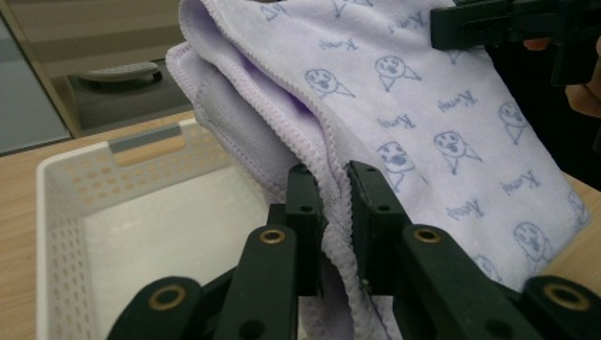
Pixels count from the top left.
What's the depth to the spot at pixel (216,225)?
360mm
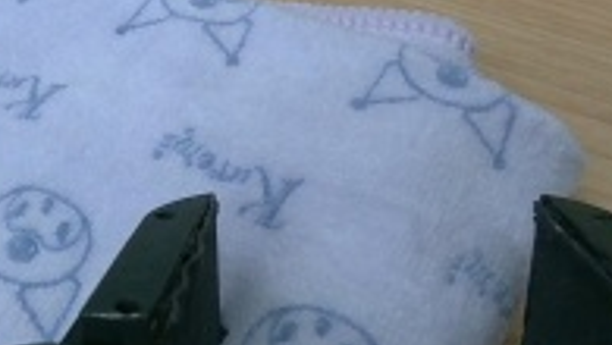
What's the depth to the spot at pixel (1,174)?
120mm
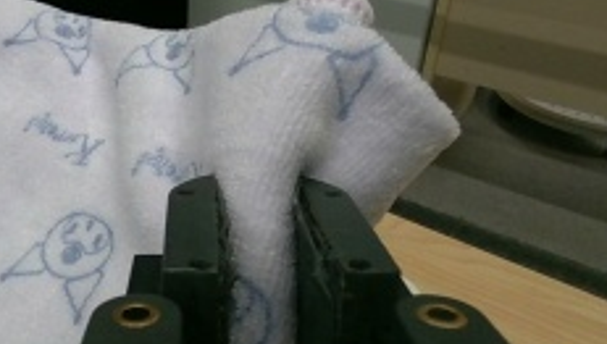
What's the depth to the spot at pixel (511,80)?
1371mm
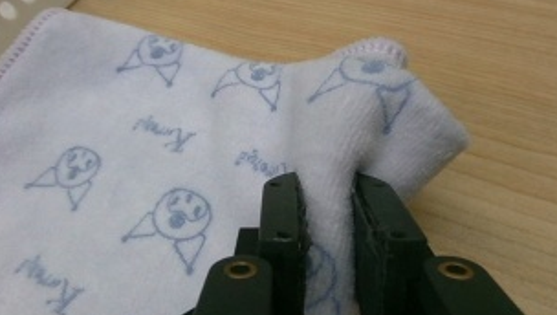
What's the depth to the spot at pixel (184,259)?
97mm
